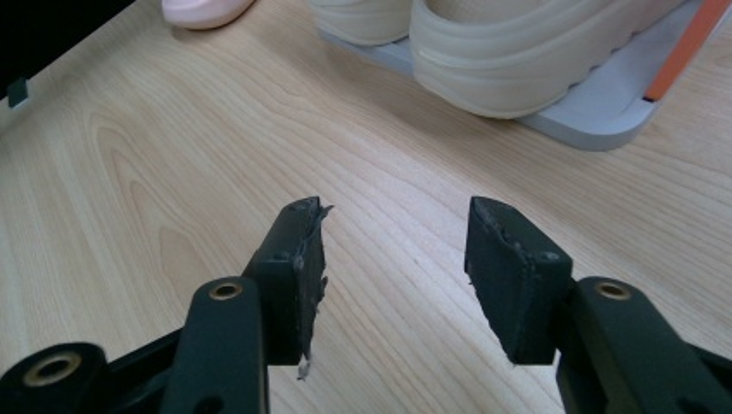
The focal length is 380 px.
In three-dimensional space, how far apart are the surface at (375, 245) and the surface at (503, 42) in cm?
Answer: Approx. 11.1 cm
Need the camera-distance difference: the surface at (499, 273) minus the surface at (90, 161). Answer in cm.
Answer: Approx. -21.8 cm
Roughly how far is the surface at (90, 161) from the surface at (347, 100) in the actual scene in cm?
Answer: Approx. 22.0 cm
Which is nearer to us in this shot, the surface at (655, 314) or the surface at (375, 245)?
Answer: The surface at (655, 314)
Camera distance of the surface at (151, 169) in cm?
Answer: Approx. 27.6 cm
